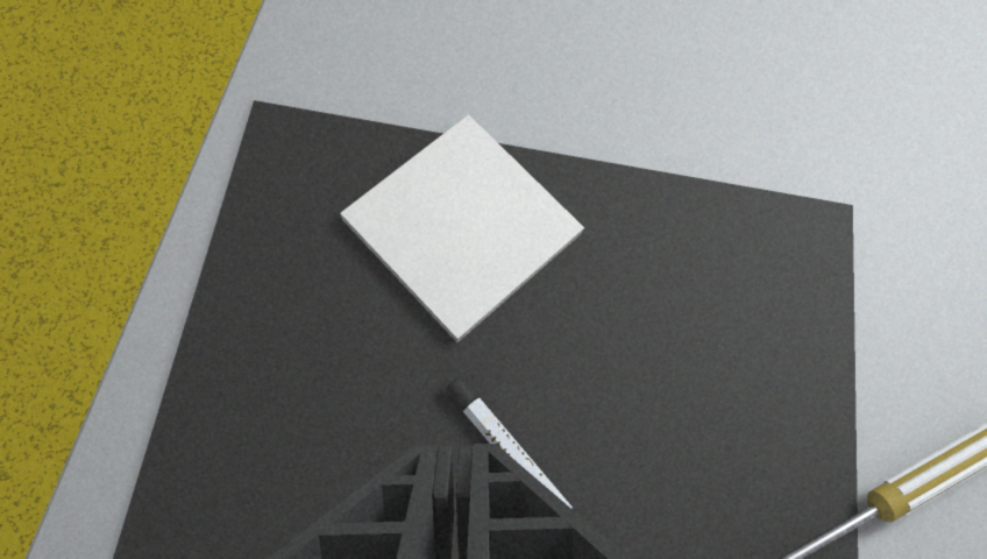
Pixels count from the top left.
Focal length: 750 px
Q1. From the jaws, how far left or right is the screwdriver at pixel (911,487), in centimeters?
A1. right 16.5 cm

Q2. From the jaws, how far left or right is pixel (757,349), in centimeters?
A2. right 11.7 cm

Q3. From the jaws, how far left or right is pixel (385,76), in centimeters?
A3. left 4.0 cm

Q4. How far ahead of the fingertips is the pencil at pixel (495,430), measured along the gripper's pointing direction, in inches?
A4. 5.5 in

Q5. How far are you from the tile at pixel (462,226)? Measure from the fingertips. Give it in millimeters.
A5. 189 mm

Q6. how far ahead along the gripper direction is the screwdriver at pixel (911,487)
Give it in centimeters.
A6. 13.1 cm

